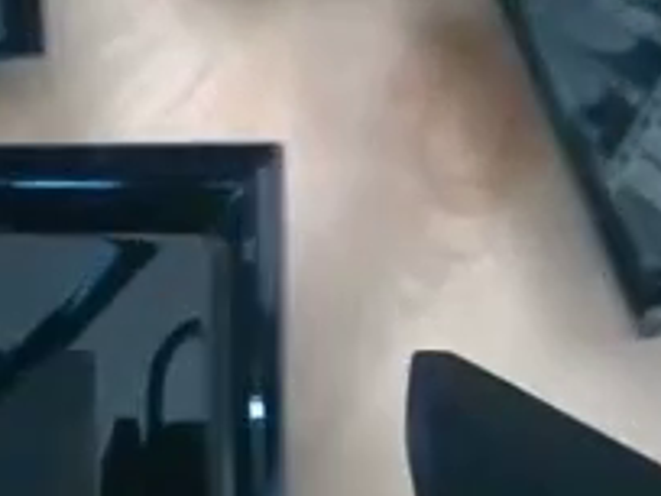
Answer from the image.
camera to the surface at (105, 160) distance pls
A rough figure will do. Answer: Approximately 0.14 metres
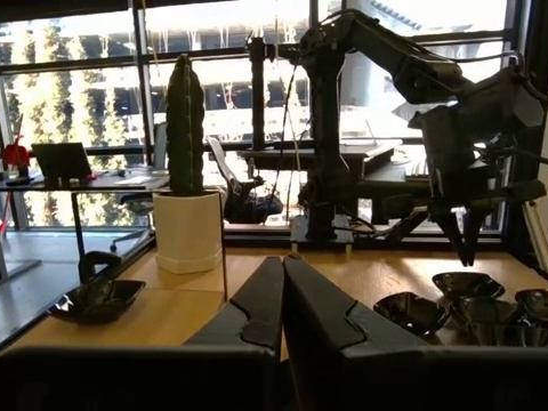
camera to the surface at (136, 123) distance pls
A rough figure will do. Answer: Approximately 3.16 metres
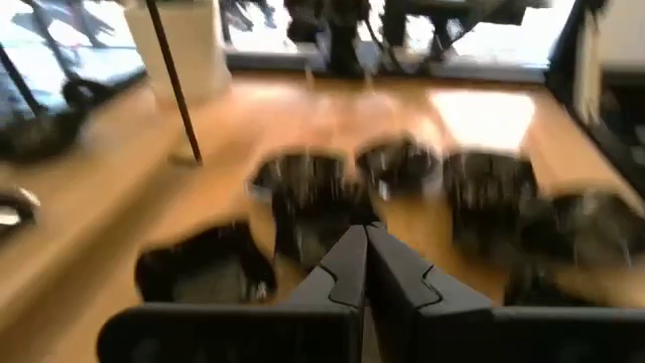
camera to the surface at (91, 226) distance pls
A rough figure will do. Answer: Approximately 0.25 metres
